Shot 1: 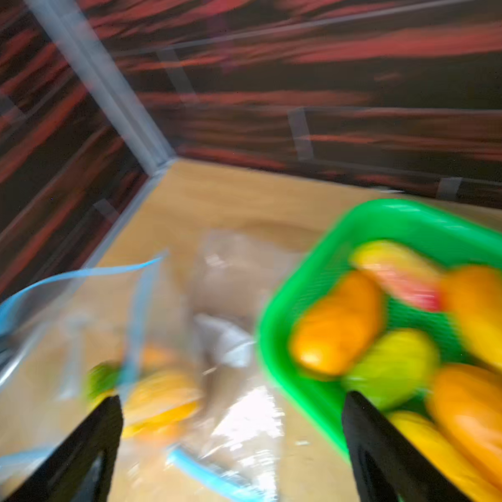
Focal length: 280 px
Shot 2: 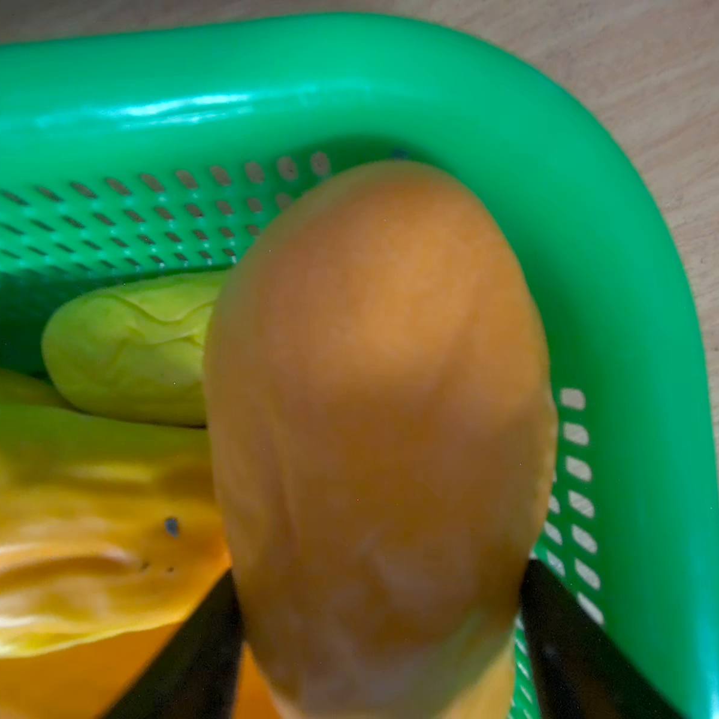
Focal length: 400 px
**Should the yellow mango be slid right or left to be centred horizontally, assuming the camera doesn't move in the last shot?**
right

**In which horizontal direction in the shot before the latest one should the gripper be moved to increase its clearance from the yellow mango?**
left

